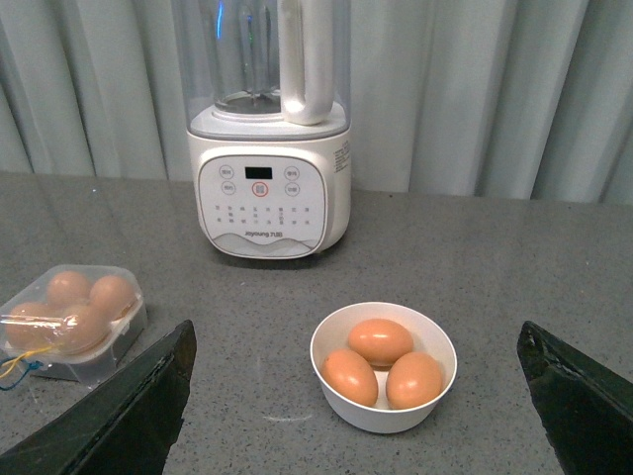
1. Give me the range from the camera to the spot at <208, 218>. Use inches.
Roughly 18.4 in.
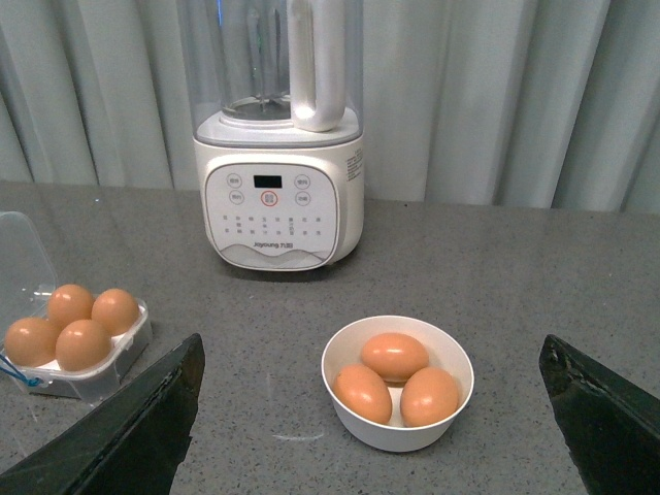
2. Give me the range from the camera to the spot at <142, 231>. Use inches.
Roughly 25.1 in.
